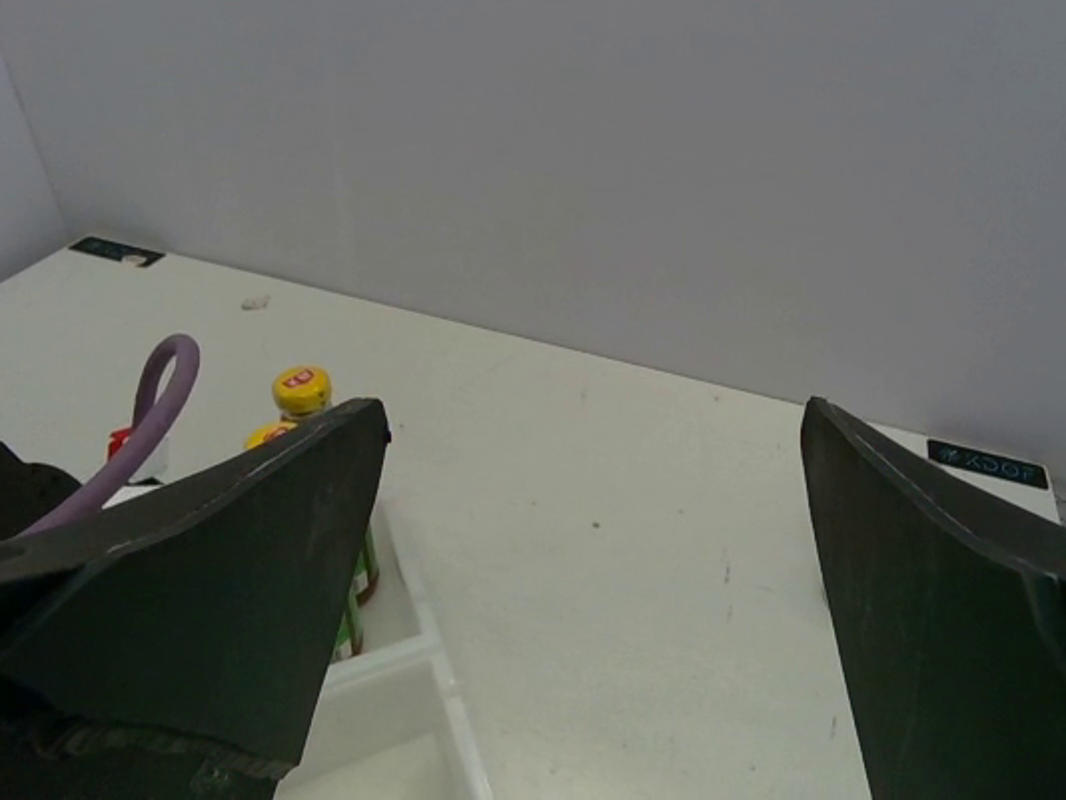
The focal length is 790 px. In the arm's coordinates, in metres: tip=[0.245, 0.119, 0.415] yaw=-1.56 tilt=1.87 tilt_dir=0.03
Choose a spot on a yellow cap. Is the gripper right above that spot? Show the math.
Yellow cap: pixel (300, 390)
Going straight down, the gripper lands: below the picture
Offset right in the picture ~ -0.172 m
Offset up in the picture ~ 0.249 m
Picture right, in the arm's axes = (cos(yaw), sin(yaw)) = (cos(-1.56), sin(-1.56)) = (0.011, -1.000)
Picture up, in the arm's axes = (-sin(yaw), cos(yaw)) = (1.000, 0.011)
Move = offset right * picture right + offset up * picture up = -0.172 * (0.011, -1.000) + 0.249 * (1.000, 0.011) = (0.247, 0.175) m
Goal = tip + move = (0.245, 0.119) + (0.247, 0.175) = (0.492, 0.294) m
Distance to move = sqrt(0.247**2 + 0.175**2) = 0.303 m
Lined up (within 0.02 m)? 0.303 >= 0.02, so no
